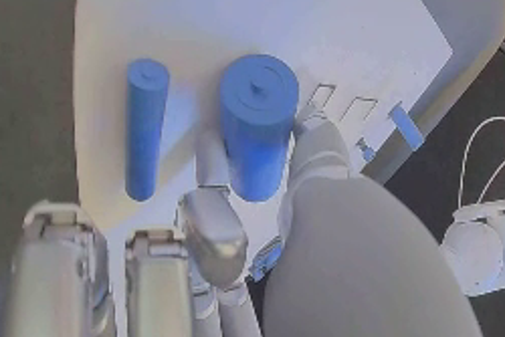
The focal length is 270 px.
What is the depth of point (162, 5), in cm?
7.2
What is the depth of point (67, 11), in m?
0.057
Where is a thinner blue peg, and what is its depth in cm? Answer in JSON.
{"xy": [146, 124], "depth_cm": 8.4}
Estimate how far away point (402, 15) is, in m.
0.157
